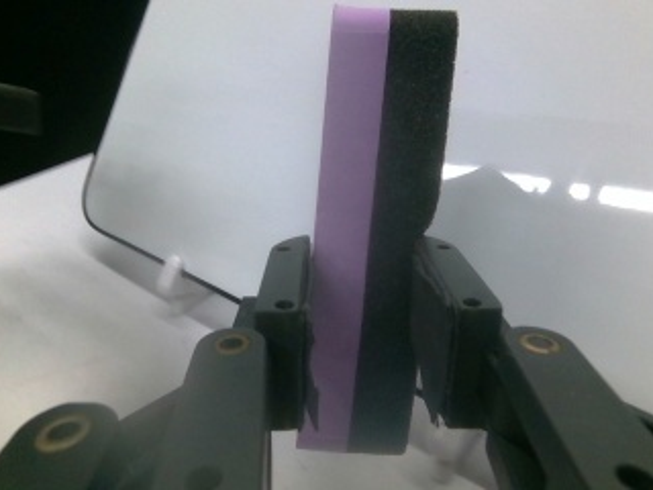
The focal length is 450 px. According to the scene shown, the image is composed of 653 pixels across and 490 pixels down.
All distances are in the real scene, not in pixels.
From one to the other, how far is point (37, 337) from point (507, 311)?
0.830ft

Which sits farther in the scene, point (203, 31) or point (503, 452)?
point (203, 31)

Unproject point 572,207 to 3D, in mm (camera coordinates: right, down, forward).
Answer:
(87, -13, 156)

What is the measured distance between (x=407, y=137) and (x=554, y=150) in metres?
0.10

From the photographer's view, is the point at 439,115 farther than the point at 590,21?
No

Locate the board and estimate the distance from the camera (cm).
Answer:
[607,123], 15.6 cm

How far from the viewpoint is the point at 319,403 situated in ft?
0.30

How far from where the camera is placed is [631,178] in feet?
0.49

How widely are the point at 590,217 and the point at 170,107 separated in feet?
0.80

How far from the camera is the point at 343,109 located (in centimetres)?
8.8

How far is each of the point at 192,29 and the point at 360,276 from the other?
259mm

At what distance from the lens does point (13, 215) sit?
38.9cm

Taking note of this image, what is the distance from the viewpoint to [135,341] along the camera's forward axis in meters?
0.25

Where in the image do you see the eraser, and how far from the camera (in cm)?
[380,205], 8.8 cm

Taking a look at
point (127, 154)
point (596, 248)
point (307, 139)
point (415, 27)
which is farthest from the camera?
point (127, 154)

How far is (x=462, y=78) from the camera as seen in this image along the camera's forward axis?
0.610 feet

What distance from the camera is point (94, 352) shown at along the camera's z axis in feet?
0.79

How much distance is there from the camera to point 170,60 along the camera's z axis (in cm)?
29.2

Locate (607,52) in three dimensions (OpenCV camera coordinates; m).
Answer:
(0.101, -0.070, 0.160)
